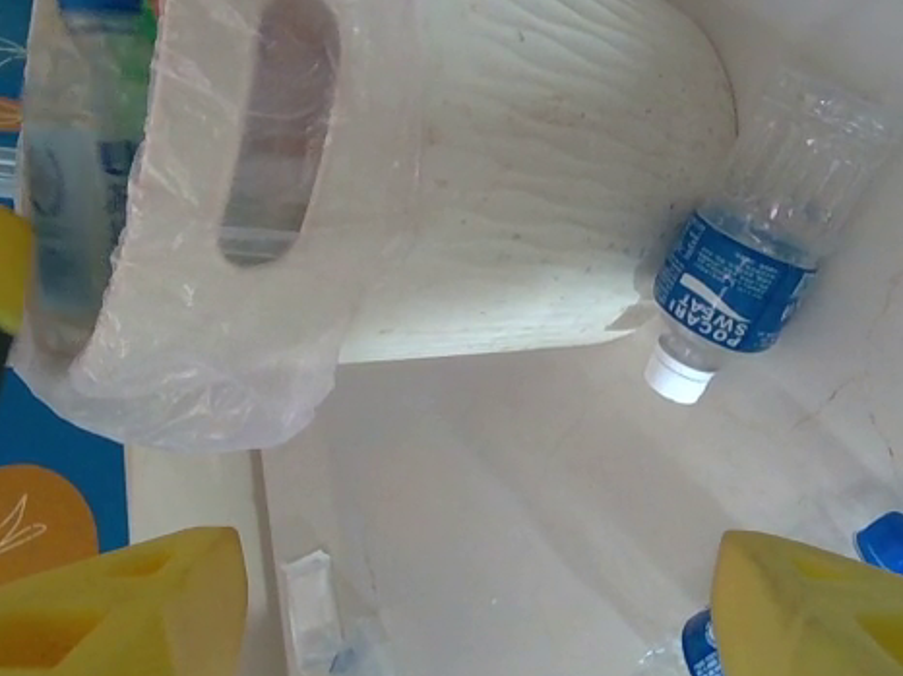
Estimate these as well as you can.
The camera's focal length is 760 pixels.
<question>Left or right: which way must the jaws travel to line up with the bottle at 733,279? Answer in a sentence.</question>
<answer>From the hand's current position, the bottle at 733,279 is to the right.</answer>
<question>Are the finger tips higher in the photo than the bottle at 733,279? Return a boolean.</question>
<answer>False.</answer>
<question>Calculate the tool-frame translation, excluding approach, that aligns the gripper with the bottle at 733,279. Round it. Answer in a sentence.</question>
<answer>Move the gripper 11 cm to the right and 7 cm down.</answer>
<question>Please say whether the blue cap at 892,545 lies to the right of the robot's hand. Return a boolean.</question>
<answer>True</answer>
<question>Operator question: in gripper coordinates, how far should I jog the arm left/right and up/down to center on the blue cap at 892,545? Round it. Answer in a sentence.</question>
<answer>Move the gripper 16 cm to the right and 15 cm down.</answer>
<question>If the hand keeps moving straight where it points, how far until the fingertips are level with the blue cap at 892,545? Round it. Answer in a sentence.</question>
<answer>The remaining forward travel before the fingers are even with the blue cap at 892,545 is 15 cm.</answer>
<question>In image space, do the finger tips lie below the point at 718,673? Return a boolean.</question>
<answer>False.</answer>
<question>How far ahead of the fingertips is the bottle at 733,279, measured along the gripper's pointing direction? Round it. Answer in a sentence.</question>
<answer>Only counting the approach direction, the bottle at 733,279 is forward of the fingertip plane by 23 cm.</answer>
